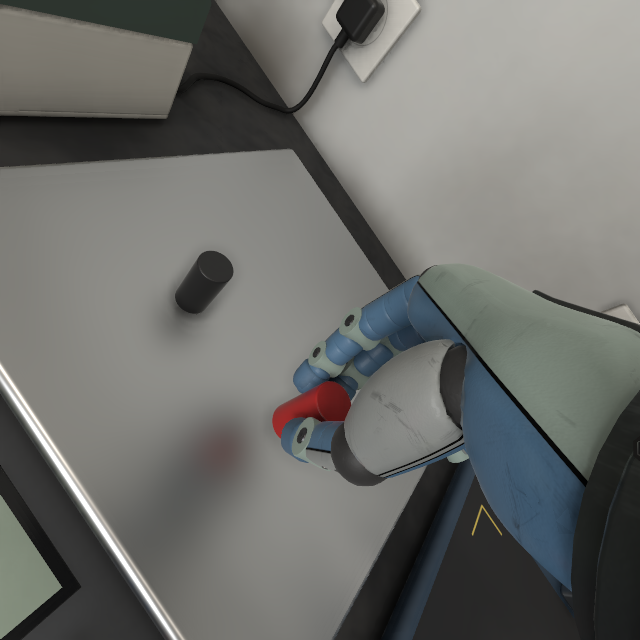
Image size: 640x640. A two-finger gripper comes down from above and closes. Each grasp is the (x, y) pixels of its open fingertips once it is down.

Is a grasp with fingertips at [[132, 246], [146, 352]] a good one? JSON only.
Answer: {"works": false, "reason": "misses"}

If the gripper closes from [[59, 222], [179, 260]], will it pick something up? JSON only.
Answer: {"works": false, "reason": "finger_hits_object"}

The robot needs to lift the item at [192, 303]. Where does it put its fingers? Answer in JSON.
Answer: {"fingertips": [[163, 270], [228, 314]]}

